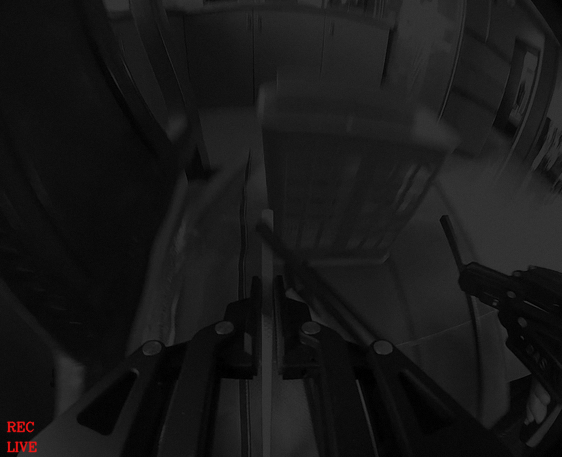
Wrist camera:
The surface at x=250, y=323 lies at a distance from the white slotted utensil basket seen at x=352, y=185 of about 122 mm.
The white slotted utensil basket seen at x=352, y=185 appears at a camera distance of 160 mm.
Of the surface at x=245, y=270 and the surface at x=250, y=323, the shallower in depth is the surface at x=250, y=323.
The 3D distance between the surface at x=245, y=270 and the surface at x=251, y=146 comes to 1098 mm.
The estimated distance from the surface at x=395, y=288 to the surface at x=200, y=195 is 248 mm.
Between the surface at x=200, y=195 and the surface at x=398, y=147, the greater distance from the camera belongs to the surface at x=200, y=195.
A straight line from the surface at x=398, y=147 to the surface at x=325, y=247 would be 117 mm long.
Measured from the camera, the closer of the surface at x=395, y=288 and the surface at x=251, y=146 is the surface at x=395, y=288.
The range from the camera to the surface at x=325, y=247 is 219 mm.
